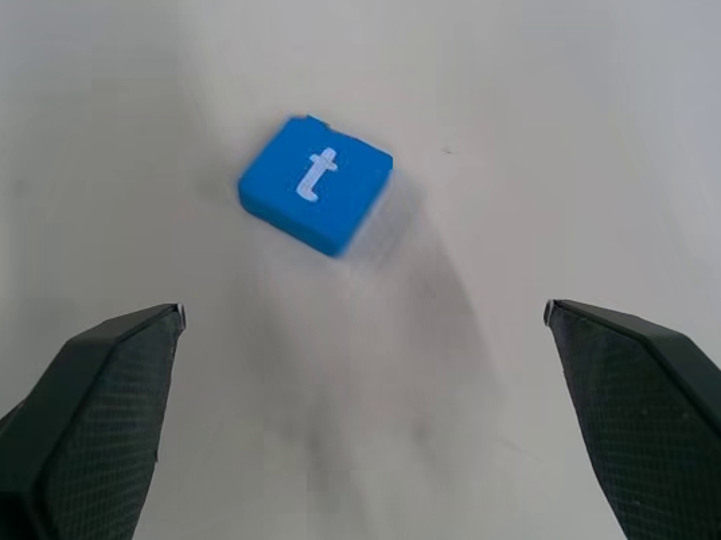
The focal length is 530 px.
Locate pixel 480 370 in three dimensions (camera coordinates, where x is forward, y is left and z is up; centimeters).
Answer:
(13.7, -3.1, -2.6)

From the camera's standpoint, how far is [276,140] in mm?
151

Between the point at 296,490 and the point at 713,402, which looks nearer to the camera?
the point at 713,402

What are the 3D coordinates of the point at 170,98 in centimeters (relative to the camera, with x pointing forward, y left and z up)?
(16.3, 5.9, 5.3)

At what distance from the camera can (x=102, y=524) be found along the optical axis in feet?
0.219

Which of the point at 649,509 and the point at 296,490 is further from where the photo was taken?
the point at 296,490

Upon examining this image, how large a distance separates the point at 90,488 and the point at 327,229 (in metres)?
0.088

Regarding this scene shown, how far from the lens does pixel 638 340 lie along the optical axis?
0.075 meters

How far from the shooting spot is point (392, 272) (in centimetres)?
14.8

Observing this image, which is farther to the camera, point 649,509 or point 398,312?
point 398,312

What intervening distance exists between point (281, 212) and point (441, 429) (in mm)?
69

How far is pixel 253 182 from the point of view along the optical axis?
145 millimetres

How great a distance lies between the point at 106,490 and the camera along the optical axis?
68mm

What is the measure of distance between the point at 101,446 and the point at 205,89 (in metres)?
0.129

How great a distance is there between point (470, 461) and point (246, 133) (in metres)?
0.111

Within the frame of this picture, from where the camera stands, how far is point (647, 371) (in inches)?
2.85

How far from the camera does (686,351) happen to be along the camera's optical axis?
73 mm

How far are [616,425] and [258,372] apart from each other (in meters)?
0.083

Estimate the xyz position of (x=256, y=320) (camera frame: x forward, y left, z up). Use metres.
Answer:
(0.137, 0.027, -0.013)

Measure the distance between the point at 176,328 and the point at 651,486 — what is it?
0.082m

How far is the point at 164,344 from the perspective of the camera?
3.66 inches
